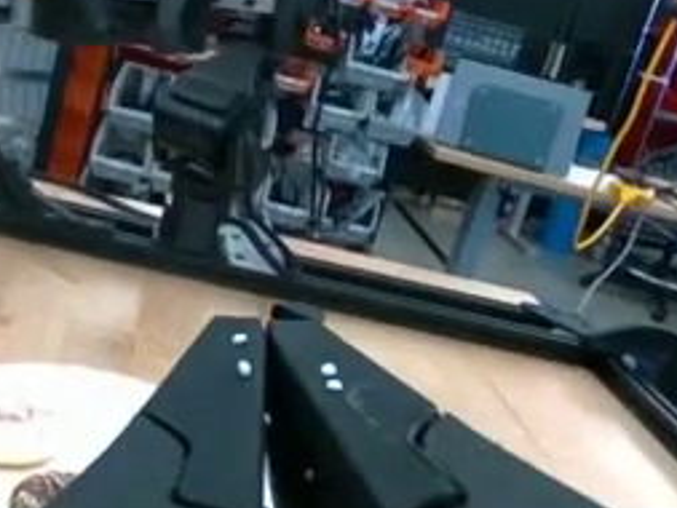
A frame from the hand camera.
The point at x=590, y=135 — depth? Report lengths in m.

2.64

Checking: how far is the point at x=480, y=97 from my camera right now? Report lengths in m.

2.32

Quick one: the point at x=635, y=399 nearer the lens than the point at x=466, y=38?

yes

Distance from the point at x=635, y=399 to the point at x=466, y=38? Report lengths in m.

3.52

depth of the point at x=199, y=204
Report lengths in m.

0.71

